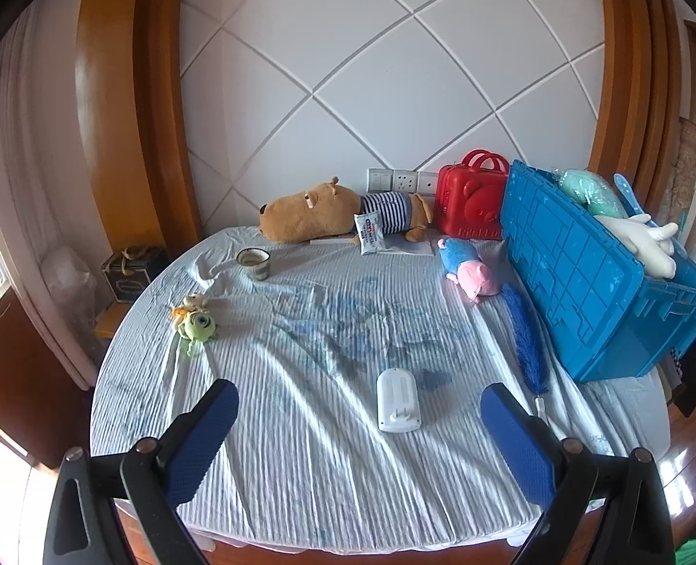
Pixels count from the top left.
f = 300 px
What is the depth value of the spot at (472, 306), in centimeters? Answer: It's about 65.1 centimetres away.
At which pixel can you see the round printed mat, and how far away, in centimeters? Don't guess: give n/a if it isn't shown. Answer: n/a
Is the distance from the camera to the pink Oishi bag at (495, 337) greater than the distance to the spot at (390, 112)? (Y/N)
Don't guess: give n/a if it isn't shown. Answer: n/a
Where in the image do you see the wrinkled sheet, and how far from the camera (in centimeters)? Don't guess: give n/a if it isn't shown. Answer: (310, 454), 38.5 centimetres
